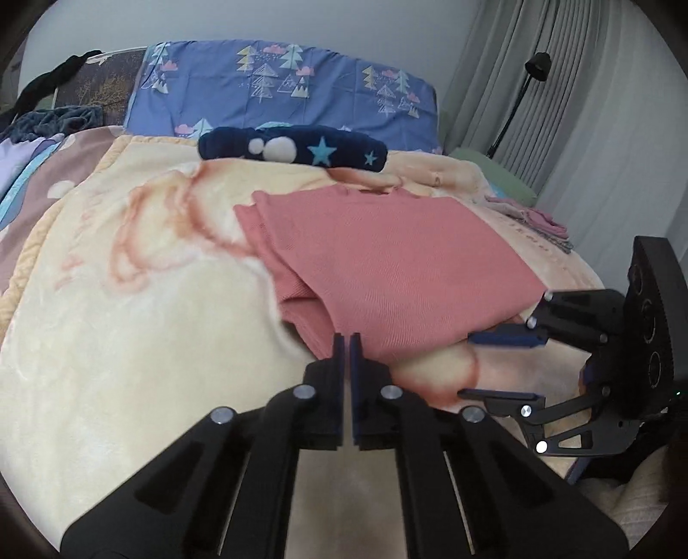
What's the z-distance of the pink garment at pixel (387, 267) from the camera? Round it.

26 cm

How far off is the cream blanket at pixel (129, 323) from whoever took this picture? Round it.

14 cm

How far into the scene is the point at (268, 162), counting from the camera? Round it.

42 cm

Estimate how far from the lens the point at (339, 222) is. Round it.

30 cm

Estimate how far from the lens the point at (402, 267) is. Round it.

26 cm

Judge whether the point at (241, 233) lies more than 60 cm away from the camera.

no

What depth does the camera see the point at (556, 265) at? Round it.

42 cm

Please tell me the depth of the point at (248, 106) as seen from the camera. Round it.

84 cm

